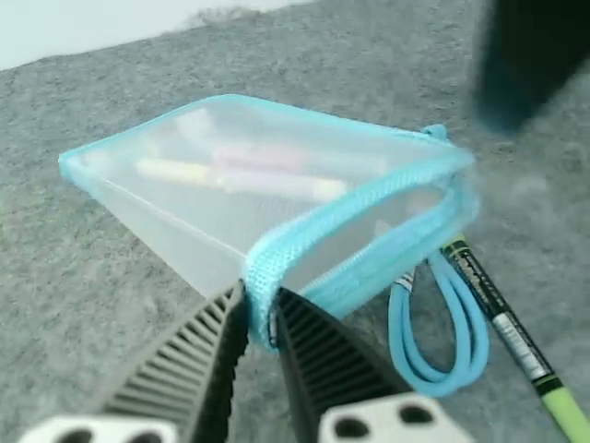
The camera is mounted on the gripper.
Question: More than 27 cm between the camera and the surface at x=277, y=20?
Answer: Yes.

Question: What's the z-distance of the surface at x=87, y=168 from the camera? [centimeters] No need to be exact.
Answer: Somewhere near 25 cm.

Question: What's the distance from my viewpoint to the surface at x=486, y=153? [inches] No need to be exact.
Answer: Around 9 in.

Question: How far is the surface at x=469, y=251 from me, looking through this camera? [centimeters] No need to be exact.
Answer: The surface at x=469, y=251 sits about 20 cm away.

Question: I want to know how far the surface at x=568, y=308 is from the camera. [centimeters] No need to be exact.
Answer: About 18 cm.

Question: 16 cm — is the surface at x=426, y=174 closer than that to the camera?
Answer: Yes.

